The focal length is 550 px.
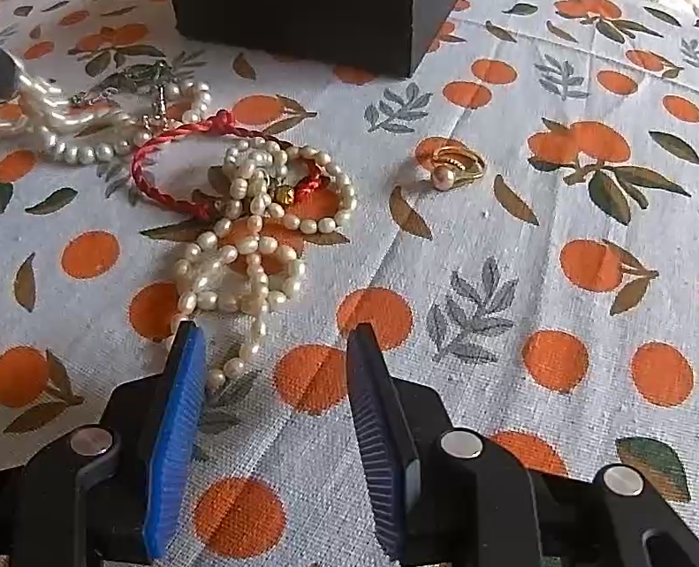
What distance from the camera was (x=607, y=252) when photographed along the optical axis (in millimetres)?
165

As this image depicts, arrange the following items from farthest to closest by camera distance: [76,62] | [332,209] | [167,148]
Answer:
[76,62], [167,148], [332,209]

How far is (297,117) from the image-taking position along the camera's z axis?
0.684ft

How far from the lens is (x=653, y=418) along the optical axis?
13.1 centimetres

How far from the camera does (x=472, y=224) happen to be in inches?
6.82

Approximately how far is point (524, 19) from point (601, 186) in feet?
0.428

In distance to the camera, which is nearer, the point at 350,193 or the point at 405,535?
the point at 405,535

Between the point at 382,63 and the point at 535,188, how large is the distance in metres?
0.088

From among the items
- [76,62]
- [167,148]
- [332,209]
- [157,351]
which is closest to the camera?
[157,351]

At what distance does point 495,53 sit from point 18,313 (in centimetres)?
23.0

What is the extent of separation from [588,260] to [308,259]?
0.089m

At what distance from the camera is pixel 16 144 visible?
204 mm

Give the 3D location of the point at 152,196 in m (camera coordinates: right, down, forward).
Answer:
(-0.069, -0.030, 0.180)

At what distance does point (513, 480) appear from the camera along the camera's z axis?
0.076m

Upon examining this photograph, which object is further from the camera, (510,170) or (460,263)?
(510,170)

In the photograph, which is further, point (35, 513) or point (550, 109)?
point (550, 109)

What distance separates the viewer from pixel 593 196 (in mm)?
180

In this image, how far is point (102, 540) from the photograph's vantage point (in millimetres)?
58

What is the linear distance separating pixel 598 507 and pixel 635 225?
0.418 feet

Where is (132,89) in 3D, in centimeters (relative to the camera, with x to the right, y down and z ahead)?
(-9.9, -8.8, 22.5)

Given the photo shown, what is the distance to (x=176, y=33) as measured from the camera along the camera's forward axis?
0.257 meters

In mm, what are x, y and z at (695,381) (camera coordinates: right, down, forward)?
(102, 32, 136)

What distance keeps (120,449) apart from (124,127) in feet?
0.529
